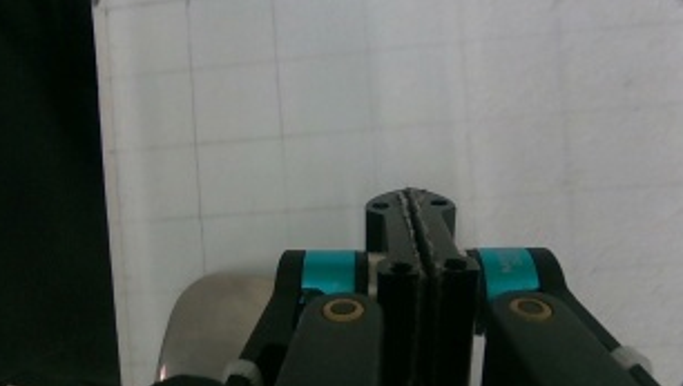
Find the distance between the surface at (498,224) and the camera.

4.8 inches.

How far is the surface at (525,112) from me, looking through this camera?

4.7 inches.

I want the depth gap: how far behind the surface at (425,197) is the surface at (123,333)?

1.4 inches.

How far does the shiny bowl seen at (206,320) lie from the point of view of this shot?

4.4 inches.

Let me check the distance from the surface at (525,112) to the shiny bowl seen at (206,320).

3.6 inches.

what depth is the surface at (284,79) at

5.1 inches.

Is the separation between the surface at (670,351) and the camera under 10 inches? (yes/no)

Yes.

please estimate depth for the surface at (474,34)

4.8 inches.

